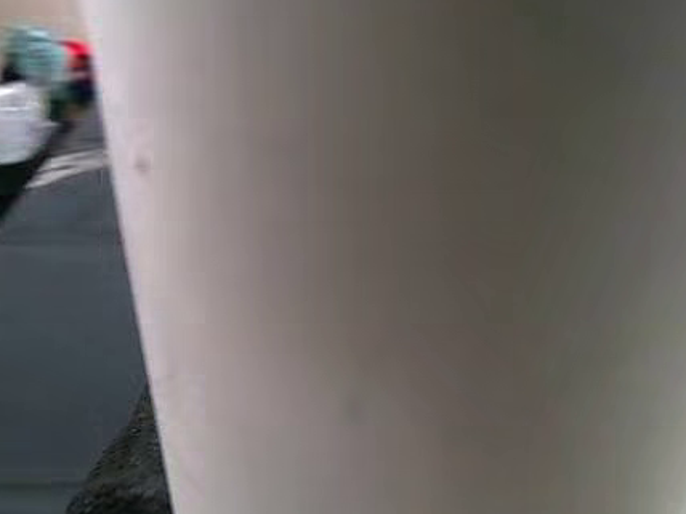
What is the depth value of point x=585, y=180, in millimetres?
approx. 42 millimetres
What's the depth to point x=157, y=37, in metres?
approx. 0.044 metres
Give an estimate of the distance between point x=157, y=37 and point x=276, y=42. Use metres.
approx. 0.009 metres
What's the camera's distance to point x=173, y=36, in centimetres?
approx. 4.3 centimetres
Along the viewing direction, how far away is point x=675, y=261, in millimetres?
approx. 45 millimetres
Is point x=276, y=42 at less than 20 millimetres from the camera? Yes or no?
no
